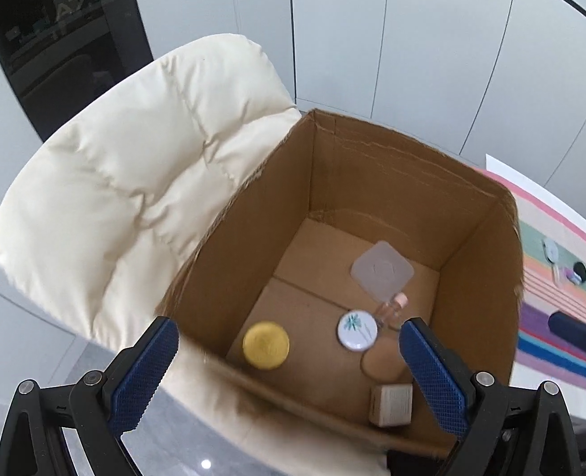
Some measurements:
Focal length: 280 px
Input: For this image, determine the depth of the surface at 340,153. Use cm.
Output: 35.5
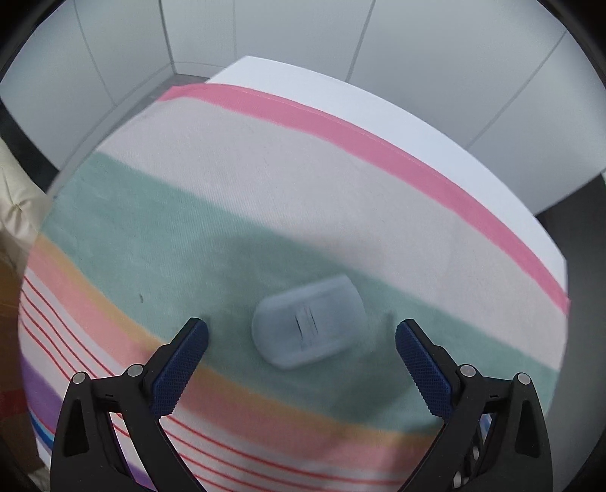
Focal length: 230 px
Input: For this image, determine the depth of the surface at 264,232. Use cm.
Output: 13.2
